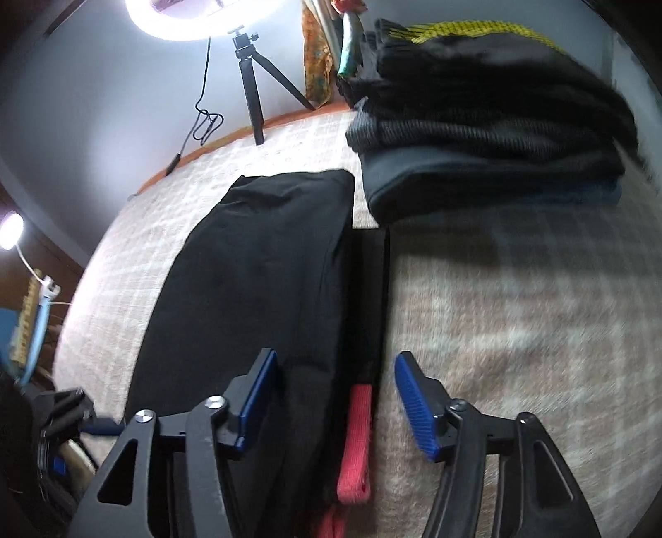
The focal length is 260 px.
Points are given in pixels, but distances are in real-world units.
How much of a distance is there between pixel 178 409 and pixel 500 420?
16.8cm

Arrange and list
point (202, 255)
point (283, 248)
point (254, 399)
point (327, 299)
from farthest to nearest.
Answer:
point (202, 255) → point (283, 248) → point (327, 299) → point (254, 399)

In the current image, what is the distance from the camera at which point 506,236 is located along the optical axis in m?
0.15

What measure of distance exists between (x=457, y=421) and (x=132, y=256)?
439 mm

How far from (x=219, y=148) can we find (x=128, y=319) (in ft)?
1.16

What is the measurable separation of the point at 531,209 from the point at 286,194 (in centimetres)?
19.4

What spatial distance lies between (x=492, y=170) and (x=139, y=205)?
638mm

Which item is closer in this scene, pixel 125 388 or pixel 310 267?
pixel 310 267

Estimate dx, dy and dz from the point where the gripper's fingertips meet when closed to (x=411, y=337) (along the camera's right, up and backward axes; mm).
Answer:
(44, 7, -8)

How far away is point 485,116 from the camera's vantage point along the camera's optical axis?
0.12m

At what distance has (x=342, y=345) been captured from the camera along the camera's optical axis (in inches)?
4.47

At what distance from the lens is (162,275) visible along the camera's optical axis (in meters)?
0.25

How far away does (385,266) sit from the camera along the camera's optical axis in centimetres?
15.6

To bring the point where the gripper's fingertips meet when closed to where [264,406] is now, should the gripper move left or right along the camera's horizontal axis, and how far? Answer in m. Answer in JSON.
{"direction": "left", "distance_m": 0.028}

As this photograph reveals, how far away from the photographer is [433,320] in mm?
139

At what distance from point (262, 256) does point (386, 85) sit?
0.15 metres

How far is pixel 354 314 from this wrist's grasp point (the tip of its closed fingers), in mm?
24

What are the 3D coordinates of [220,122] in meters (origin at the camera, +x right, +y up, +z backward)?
(-0.228, 0.332, -0.402)

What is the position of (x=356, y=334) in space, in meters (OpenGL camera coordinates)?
(0.012, -0.025, -0.130)

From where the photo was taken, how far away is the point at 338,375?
10.7 centimetres

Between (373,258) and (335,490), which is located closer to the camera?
(335,490)

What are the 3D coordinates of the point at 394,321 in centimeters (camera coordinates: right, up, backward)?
(3.6, -2.1, -14.6)

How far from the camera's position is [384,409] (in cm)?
12.1

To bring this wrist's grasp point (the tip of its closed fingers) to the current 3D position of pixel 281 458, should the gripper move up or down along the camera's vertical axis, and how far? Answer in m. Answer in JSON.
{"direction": "down", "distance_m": 0.033}

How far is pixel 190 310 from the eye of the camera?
0.16 m

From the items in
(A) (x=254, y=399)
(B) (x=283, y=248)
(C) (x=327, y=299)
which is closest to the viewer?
(A) (x=254, y=399)

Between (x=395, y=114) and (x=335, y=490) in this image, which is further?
(x=395, y=114)
